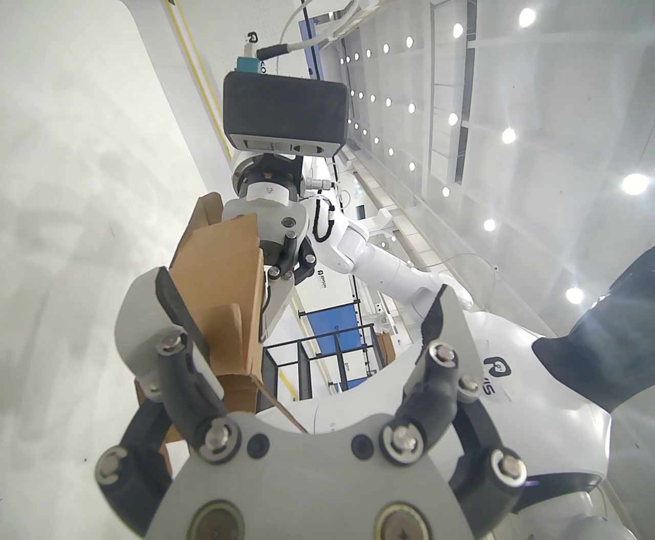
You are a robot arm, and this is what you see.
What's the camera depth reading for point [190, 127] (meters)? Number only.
1.94
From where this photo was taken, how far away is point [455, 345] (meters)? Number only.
0.09
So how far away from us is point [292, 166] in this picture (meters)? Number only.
0.23
